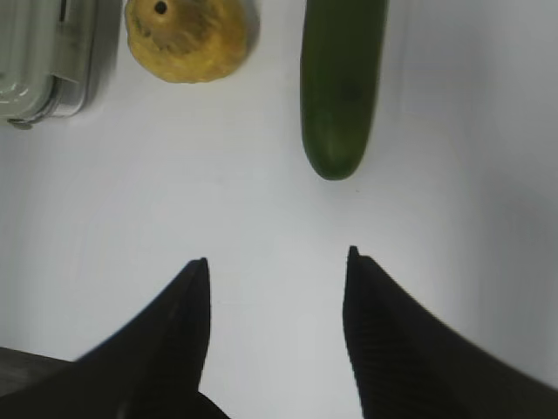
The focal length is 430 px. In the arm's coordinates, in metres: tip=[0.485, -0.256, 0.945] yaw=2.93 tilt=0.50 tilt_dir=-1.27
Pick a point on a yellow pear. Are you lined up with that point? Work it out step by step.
Yellow pear: pixel (188, 41)
Where the gripper would land: (336, 234)
Error right in the picture ≈ -0.073 m
Error up in the picture ≈ 0.110 m
Picture right, in the arm's axes = (cos(yaw), sin(yaw)) = (cos(2.93), sin(2.93)) = (-0.978, 0.210)
Picture up, in the arm's axes = (-sin(yaw), cos(yaw)) = (-0.210, -0.978)
Move = error right × picture right + error up × picture up = -0.073 × (-0.978, 0.210) + 0.110 × (-0.210, -0.978) = (0.048, -0.123) m
Goal = tip + move = (0.485, -0.256) + (0.048, -0.123) = (0.533, -0.379) m
Distance to move = √(0.048² + (-0.123)²) = 0.132 m
Lined up (within 0.02 m)? 0.132 ≥ 0.02, so no
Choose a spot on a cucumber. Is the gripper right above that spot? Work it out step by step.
Cucumber: pixel (343, 30)
Where the gripper would land: (336, 234)
Error right in the picture ≈ 0.009 m
Error up in the picture ≈ 0.117 m
Picture right, in the arm's axes = (cos(yaw), sin(yaw)) = (cos(2.93), sin(2.93)) = (-0.978, 0.210)
Picture up, in the arm's axes = (-sin(yaw), cos(yaw)) = (-0.210, -0.978)
Move = error right × picture right + error up × picture up = 0.009 × (-0.978, 0.210) + 0.117 × (-0.210, -0.978) = (-0.033, -0.113) m
Goal = tip + move = (0.485, -0.256) + (-0.033, -0.113) = (0.452, -0.369) m
Distance to move = √((-0.033)² + (-0.113)²) = 0.118 m
Lined up (within 0.02 m)? 0.118 ≥ 0.02, so no
